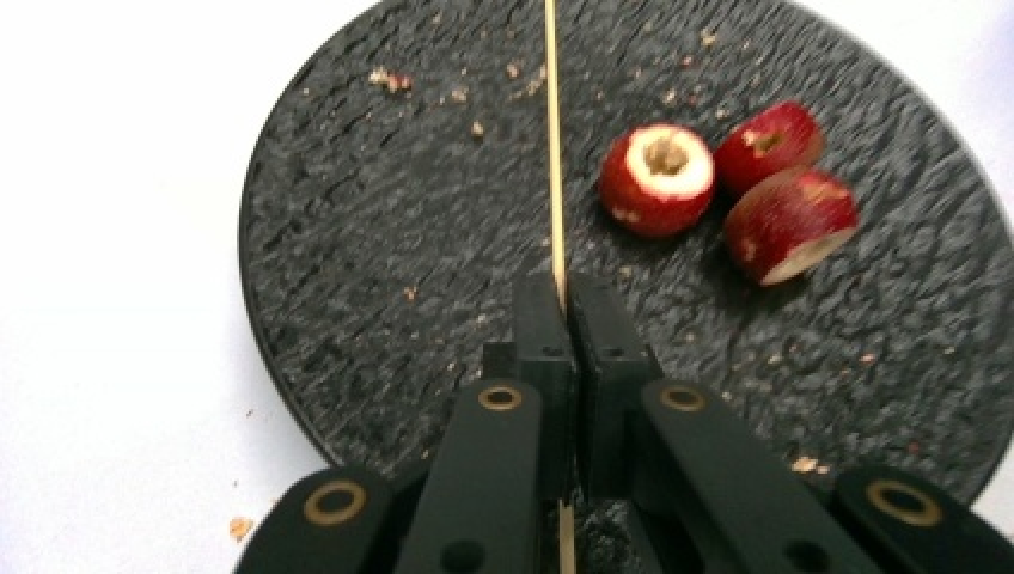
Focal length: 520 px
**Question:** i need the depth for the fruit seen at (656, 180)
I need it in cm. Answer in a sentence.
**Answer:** The estimated depth of the fruit seen at (656, 180) from the camera is 13.7 cm.

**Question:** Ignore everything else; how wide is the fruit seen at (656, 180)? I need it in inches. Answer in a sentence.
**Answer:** Width-wise, the fruit seen at (656, 180) comes in at 1.2 in.

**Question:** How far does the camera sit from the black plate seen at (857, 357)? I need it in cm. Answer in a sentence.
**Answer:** The black plate seen at (857, 357) appears at a camera distance of 13.2 cm.

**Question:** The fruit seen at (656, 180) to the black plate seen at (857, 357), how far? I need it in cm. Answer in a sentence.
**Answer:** The black plate seen at (857, 357) lies at a distance from the fruit seen at (656, 180) of about 6.8 cm.

